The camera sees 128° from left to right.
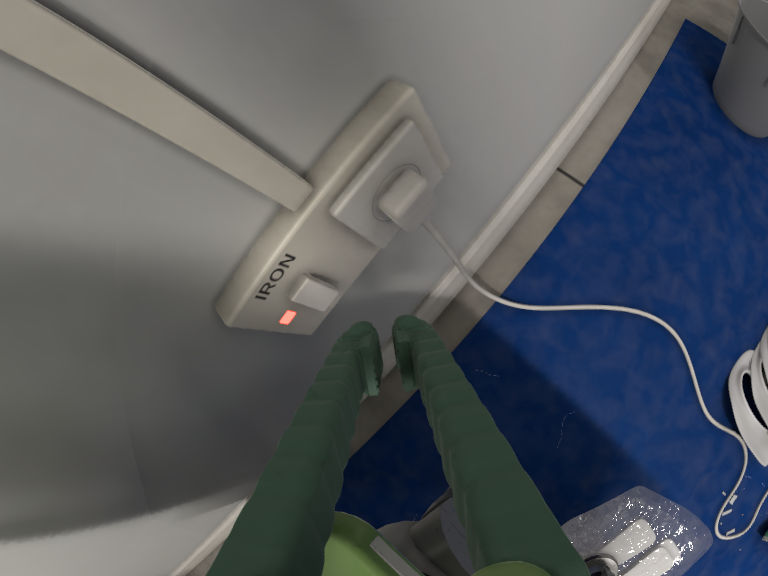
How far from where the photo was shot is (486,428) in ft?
0.33

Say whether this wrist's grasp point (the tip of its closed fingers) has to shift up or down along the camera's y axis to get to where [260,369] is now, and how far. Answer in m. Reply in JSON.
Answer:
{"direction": "down", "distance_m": 0.045}

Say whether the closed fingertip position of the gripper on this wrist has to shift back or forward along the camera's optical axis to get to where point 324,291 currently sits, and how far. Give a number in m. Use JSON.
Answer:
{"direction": "forward", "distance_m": 0.032}

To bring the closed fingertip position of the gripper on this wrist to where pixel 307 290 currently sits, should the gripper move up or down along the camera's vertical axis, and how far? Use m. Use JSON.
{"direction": "up", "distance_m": 0.040}

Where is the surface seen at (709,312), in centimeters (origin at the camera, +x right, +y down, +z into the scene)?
(60.8, 4.6, 43.3)

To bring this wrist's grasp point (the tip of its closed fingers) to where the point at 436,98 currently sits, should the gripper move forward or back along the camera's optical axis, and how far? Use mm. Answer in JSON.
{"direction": "forward", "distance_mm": 26}

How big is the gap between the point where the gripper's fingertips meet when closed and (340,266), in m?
0.09

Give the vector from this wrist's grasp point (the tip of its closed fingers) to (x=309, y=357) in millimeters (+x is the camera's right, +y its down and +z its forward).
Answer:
(-94, 44, 177)

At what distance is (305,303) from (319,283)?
19 millimetres

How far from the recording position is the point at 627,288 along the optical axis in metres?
0.51

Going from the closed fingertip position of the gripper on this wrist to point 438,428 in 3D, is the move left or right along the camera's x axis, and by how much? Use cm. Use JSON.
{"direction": "right", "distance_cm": 1.8}

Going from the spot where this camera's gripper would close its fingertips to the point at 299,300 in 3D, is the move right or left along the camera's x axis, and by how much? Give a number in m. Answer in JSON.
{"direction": "left", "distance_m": 0.066}

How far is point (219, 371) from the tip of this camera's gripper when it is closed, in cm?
17.3

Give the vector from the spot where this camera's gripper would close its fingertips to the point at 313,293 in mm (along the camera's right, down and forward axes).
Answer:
(-56, -37, 26)

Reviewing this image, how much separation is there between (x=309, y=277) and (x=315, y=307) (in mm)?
31

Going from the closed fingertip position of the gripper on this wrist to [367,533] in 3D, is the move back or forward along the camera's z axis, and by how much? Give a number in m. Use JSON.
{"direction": "back", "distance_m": 0.096}

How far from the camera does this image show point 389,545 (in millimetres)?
134

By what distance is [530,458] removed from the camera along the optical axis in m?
0.53

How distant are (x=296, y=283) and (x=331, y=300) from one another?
0.123ft

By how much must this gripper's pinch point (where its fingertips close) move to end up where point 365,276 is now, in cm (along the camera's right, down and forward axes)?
(-2.3, -5.4, 14.5)
